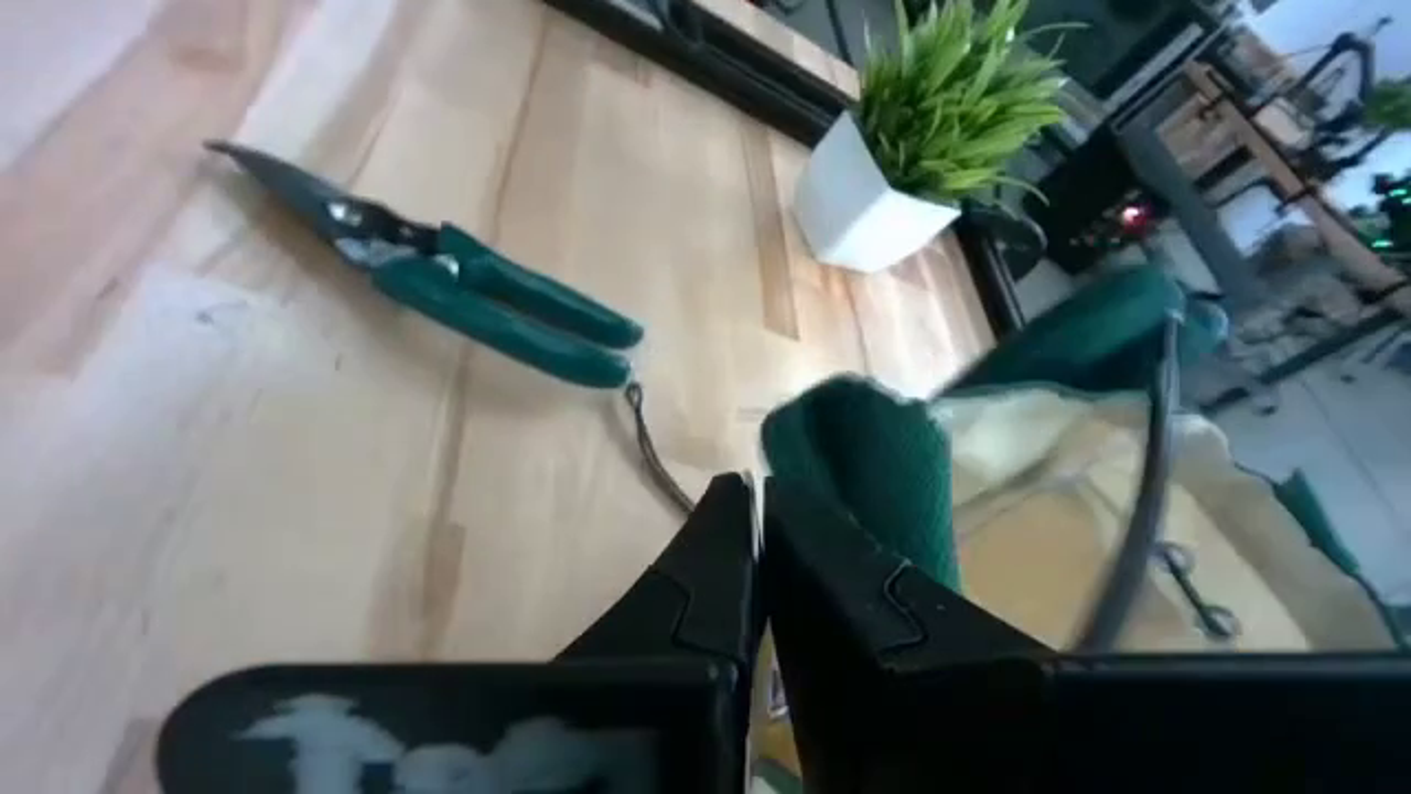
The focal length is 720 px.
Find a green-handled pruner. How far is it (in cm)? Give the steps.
Location: (437, 272)
Endpoints: (253, 177), (630, 366)
Apparent size = sqrt((630 - 253)^2 + (366 - 177)^2) = 422 px
True size: about 14.9 cm
Depth = focal length * true size / apparent size = 720 * 14.9 / 422 = 25.4 cm
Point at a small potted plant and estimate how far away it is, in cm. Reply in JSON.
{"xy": [953, 109], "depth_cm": 35.6}
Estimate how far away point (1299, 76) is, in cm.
311.4
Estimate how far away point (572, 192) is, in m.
0.347
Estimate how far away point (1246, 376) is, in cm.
301.9
